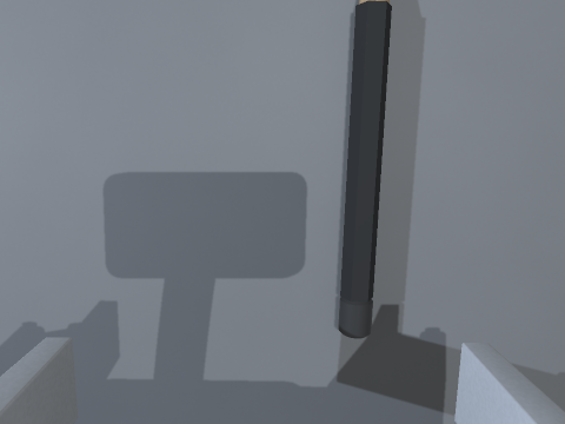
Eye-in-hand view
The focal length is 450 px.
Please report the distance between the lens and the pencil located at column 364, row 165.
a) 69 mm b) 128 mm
b
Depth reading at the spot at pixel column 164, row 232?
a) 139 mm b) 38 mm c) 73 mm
a
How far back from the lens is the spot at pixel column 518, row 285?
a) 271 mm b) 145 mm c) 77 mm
b
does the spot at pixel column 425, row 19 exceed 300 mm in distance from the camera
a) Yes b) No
b
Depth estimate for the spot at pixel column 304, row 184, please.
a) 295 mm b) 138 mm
b
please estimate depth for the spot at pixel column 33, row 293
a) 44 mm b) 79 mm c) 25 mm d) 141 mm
d
